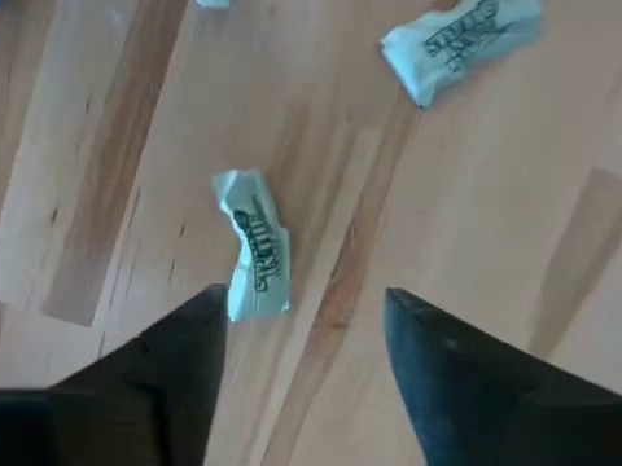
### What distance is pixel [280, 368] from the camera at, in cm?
18.2

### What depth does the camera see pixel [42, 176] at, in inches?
6.0

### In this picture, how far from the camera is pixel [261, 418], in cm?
18.3

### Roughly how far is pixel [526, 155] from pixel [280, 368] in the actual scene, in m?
0.141

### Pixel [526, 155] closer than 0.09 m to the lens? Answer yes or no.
No

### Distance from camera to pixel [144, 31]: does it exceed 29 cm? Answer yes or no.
No

